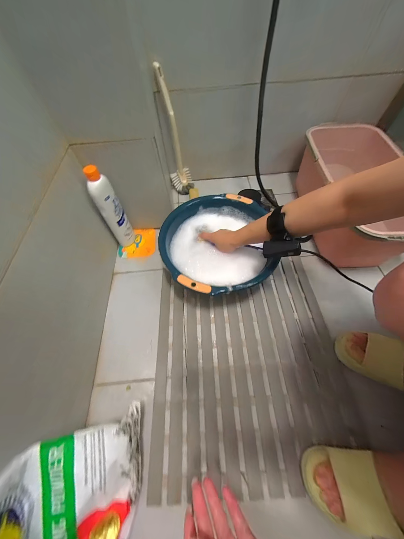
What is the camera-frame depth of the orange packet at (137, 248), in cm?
66.3
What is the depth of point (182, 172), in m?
0.612
